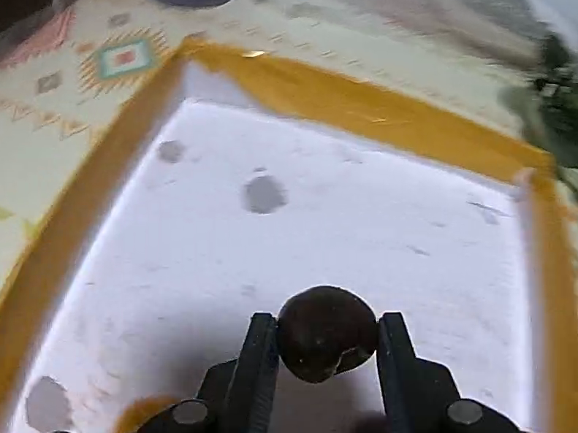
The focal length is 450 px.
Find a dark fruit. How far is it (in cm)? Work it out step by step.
Position in the image: (326, 332)
Edge pixels: (307, 289), (341, 372)
Size in the image = √((341 − 307)² + (372 − 289)²) = 90 px
Physical size ≈ 2.3 cm
Depth = focal length × physical size ÷ size in the image = 450 × 2.3 ÷ 90 = 11.5 cm
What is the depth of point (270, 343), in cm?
10.5
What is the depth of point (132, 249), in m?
0.191
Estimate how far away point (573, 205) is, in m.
0.296
